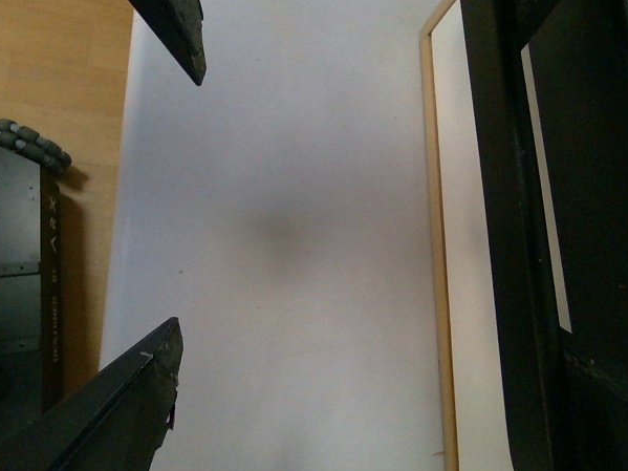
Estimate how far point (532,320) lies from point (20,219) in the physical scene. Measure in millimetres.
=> 895
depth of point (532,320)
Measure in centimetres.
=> 8.5
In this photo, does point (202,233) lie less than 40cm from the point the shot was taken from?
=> Yep
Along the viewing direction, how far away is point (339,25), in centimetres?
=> 29.5
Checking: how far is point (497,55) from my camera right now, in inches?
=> 3.9
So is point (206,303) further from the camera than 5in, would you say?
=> Yep
